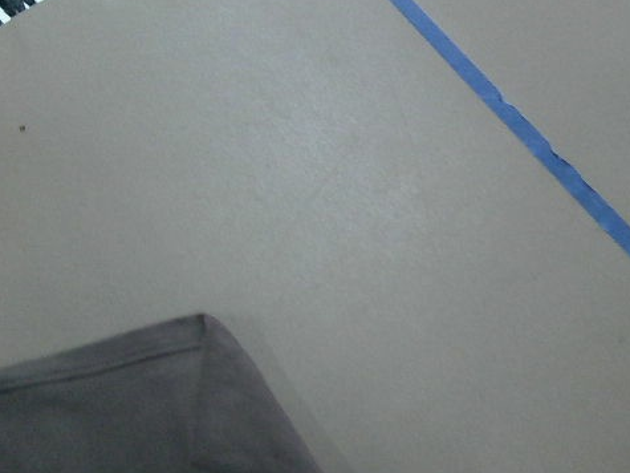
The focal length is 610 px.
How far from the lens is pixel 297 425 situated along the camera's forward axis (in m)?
0.247

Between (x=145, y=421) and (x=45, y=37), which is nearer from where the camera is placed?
(x=145, y=421)

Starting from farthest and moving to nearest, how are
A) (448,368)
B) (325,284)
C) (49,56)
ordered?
(49,56) > (325,284) > (448,368)

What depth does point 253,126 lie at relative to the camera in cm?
31.1

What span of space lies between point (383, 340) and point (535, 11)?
188 millimetres

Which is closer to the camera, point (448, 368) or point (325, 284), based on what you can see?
point (448, 368)

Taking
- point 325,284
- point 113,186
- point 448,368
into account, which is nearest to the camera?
point 448,368

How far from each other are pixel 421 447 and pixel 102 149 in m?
0.213

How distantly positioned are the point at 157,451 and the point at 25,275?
4.33 inches

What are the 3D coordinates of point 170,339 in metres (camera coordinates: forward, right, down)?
(0.271, -0.063, 0.045)

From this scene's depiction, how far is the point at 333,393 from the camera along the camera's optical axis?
25.0cm

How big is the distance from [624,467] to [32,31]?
0.373 metres

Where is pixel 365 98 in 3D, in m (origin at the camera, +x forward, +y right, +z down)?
(0.307, 0.025, -0.069)

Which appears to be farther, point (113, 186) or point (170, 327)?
point (113, 186)

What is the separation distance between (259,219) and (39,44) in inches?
7.08

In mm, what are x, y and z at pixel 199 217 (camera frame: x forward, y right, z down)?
(294, -55, -9)

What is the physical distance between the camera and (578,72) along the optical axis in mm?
293

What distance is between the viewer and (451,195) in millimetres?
278

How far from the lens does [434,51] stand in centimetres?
31.2

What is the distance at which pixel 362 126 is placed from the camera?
301mm

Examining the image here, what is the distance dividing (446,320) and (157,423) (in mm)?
128

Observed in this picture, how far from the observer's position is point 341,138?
11.80 inches

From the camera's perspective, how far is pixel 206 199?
0.977 feet
